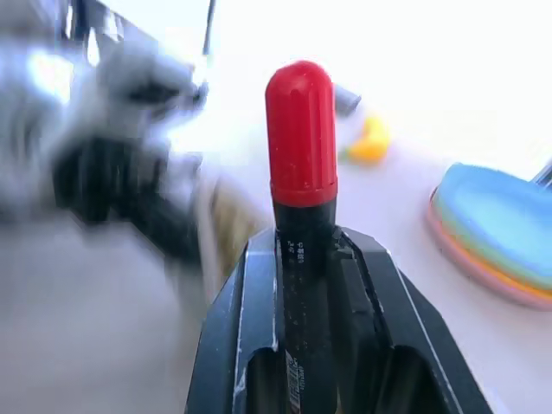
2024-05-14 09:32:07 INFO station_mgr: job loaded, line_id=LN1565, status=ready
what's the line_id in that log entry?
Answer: LN1565
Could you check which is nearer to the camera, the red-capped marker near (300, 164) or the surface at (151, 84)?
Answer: The red-capped marker near (300, 164)
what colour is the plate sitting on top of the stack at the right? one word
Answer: Blue
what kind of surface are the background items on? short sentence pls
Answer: They are on a plain white surface, like a tabletop.
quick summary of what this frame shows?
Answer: A gripper holds a marker upright in front of a blurry white surface with a stack of colourful plates, a small yellow object and another robot-like shape in the background.
